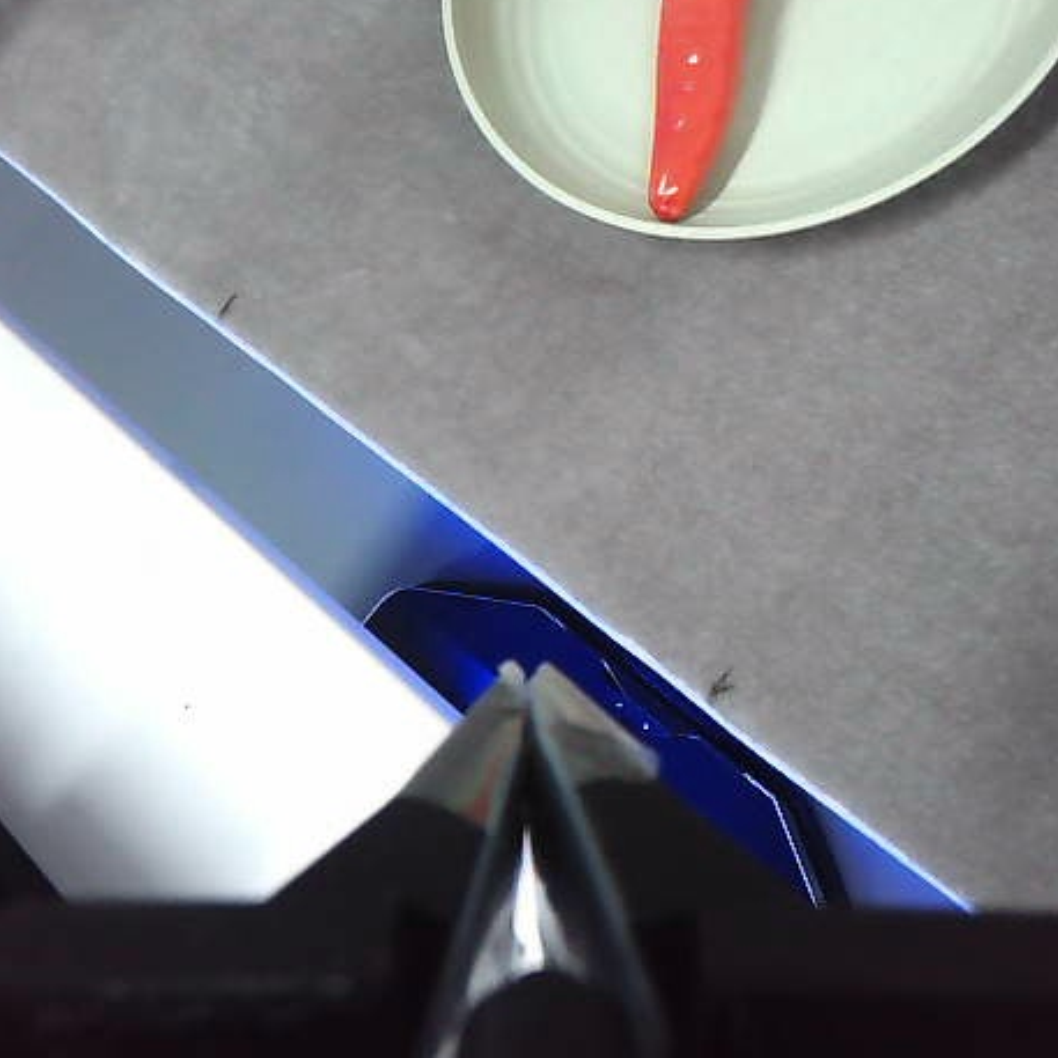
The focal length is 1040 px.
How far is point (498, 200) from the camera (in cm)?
35.4
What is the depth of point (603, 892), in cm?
8.4
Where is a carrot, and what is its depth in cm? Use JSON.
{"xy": [702, 65], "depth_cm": 31.7}
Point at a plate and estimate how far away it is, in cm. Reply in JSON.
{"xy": [860, 65], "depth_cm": 32.3}
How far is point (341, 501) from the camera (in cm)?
116.1
